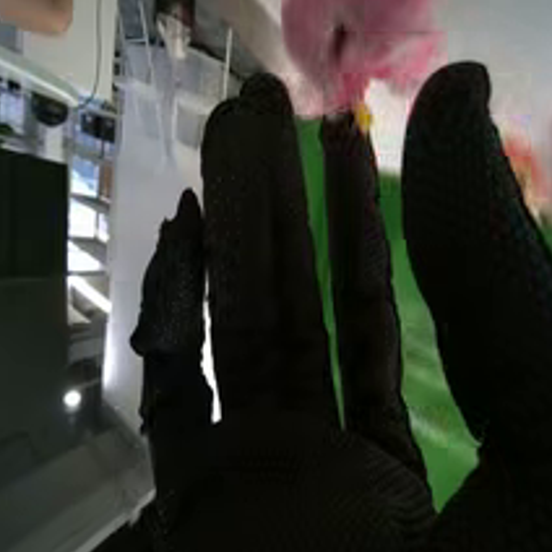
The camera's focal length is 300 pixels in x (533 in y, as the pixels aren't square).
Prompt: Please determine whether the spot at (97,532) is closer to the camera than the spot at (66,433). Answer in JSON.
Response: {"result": true}

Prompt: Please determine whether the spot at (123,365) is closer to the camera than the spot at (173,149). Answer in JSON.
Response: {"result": false}

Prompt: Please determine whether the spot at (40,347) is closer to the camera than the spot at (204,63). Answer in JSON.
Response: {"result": true}

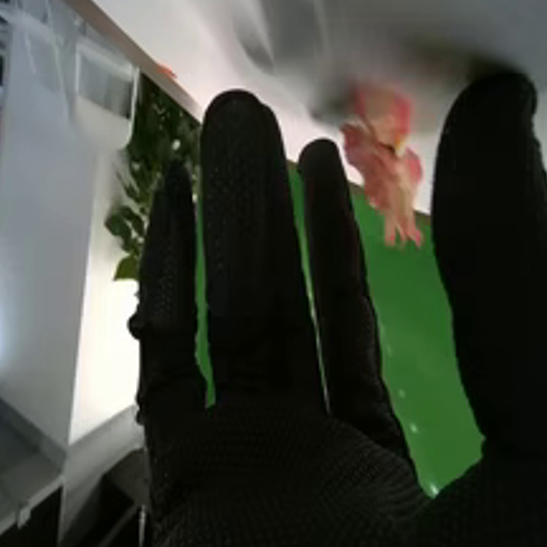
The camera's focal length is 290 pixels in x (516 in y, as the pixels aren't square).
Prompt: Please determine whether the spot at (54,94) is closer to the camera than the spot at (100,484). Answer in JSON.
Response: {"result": true}

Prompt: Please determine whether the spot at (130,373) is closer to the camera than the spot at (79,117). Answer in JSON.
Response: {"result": false}

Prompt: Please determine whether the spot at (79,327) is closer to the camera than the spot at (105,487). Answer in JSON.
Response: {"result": true}

